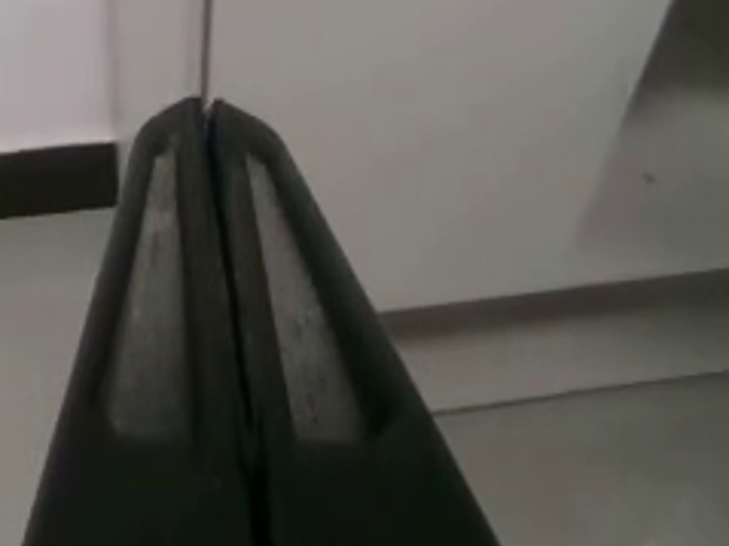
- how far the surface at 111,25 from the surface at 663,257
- ~0.410 m
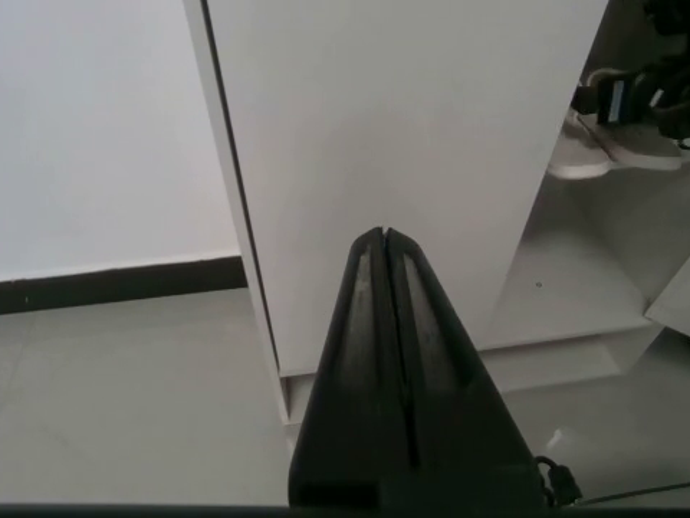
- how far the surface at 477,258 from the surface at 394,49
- ~0.209 m
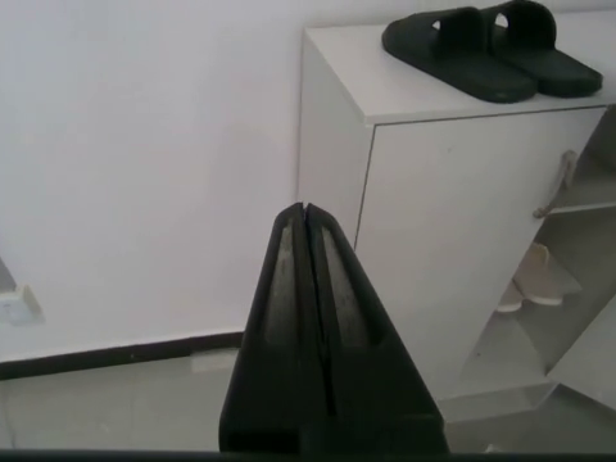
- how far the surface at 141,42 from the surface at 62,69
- ~0.113 m
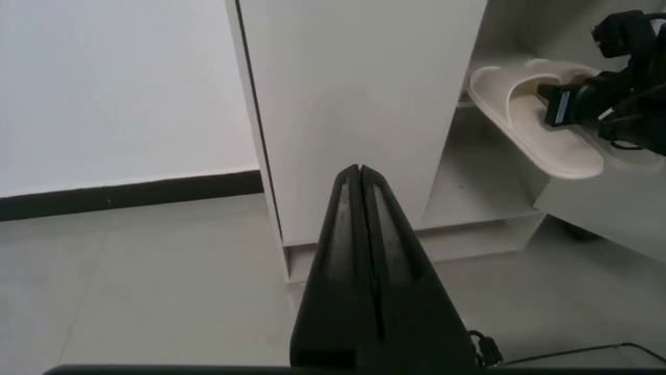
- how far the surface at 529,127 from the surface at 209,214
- ~0.626 m
